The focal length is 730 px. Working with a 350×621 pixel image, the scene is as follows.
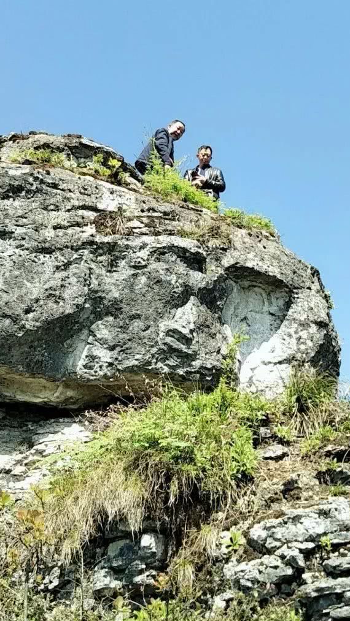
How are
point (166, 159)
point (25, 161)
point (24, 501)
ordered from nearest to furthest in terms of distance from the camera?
point (24, 501)
point (25, 161)
point (166, 159)

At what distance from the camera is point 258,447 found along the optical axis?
7.72m

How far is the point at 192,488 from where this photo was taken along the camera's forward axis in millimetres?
6923

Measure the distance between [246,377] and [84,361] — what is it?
1.96m

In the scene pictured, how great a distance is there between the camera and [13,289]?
7.91 m

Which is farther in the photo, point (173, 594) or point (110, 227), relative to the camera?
point (110, 227)

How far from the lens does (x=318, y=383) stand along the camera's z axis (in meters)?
8.28

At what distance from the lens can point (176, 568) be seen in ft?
21.2

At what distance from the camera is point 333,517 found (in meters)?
6.34

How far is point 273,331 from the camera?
8.97 metres

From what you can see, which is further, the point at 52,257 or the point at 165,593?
the point at 52,257

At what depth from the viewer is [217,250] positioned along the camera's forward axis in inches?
348

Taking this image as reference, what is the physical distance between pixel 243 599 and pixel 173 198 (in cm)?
578

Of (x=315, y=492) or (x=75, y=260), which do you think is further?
(x=75, y=260)

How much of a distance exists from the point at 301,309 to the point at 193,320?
1.64 metres

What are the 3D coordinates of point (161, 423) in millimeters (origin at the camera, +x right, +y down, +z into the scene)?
(-136, 1110, 7226)

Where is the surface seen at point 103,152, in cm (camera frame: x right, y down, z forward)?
(-100, -222, 1008)

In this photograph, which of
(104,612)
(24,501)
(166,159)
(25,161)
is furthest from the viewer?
(166,159)

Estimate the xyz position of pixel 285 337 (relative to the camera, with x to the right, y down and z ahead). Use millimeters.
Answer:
(1353, 330, 8918)

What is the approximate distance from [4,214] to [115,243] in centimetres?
130

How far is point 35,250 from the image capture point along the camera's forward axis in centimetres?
816

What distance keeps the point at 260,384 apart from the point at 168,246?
1.96 metres

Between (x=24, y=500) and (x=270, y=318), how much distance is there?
3.65 metres
